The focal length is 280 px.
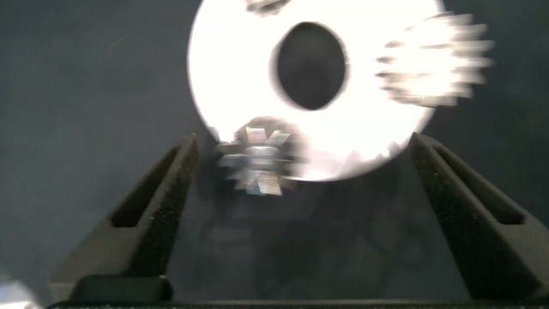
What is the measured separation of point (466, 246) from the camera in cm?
8.6

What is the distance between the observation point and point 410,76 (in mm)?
152

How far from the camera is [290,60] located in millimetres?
162

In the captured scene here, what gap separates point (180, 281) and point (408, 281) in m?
0.163

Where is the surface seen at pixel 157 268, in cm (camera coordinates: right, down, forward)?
(-3.6, 3.3, 8.2)

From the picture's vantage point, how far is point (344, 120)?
165 mm

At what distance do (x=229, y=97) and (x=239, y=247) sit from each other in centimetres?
10.3

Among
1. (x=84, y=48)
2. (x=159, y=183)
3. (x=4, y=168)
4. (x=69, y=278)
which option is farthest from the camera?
(x=4, y=168)

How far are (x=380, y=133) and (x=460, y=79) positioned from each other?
5.0 cm

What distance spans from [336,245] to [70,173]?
18.9 cm

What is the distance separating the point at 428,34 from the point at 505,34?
0.044 meters

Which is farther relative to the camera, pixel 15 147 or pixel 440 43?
pixel 15 147

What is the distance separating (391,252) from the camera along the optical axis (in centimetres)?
18.7

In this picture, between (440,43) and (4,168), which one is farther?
(4,168)

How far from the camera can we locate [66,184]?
0.193m

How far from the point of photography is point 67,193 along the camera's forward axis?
0.195 m

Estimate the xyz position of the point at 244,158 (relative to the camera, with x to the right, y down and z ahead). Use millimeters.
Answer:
(-19, 2, 157)

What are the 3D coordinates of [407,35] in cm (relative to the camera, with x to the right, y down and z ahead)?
(7.0, -6.5, 15.1)

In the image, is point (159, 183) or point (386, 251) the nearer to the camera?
point (159, 183)

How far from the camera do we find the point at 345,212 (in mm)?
182

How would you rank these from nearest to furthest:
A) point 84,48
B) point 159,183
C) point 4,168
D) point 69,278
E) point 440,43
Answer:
point 69,278
point 159,183
point 440,43
point 84,48
point 4,168

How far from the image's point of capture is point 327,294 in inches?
7.79

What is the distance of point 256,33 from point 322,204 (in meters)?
0.113
